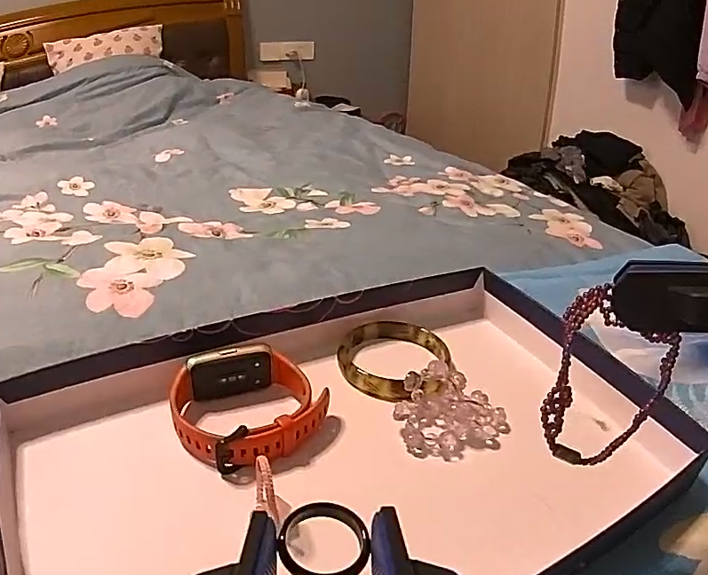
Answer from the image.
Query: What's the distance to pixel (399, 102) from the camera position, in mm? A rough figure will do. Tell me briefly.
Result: Roughly 2697 millimetres.
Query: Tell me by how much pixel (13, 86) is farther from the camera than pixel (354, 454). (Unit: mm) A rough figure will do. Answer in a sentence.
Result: Pixel (13, 86) is 1382 millimetres farther back.
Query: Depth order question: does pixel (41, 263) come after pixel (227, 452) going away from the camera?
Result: Yes
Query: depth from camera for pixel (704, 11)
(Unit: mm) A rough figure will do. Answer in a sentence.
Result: It's about 1182 millimetres away.
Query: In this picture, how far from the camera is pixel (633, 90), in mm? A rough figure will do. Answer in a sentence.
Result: It's 1604 millimetres away.
